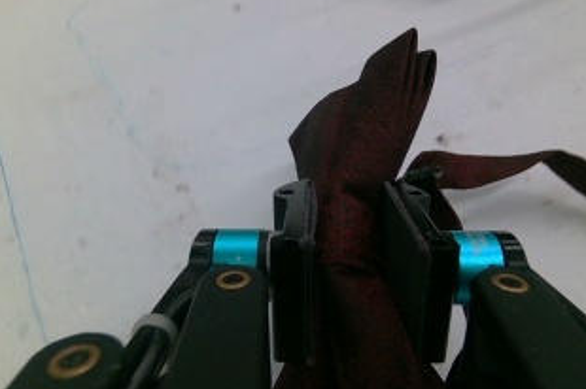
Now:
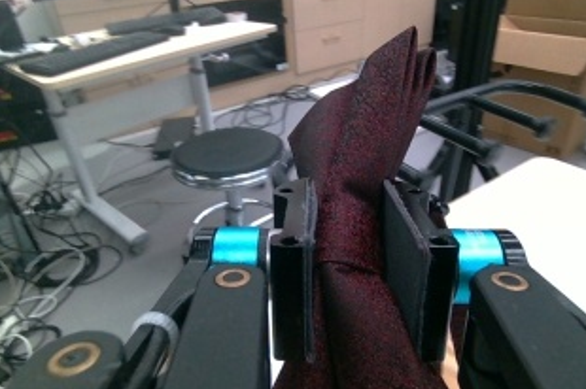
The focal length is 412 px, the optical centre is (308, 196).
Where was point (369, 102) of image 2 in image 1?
moved
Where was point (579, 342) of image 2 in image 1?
on the gripper
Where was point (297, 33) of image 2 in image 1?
out of view
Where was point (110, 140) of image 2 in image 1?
out of view
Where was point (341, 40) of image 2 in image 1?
out of view
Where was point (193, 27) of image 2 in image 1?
out of view
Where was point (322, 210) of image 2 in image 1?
moved
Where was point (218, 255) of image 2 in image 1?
on the gripper
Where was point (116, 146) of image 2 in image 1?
out of view
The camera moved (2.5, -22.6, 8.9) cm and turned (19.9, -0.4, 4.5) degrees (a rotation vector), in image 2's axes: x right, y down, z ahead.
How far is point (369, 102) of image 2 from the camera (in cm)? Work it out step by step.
Same point in image 1: it moved, so can't triangulate
Estimated depth ~ 12.5 cm
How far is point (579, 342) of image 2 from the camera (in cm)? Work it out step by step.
Same point in image 1: it moves with the camera, so can't triangulate
Estimated depth ~ 5.5 cm
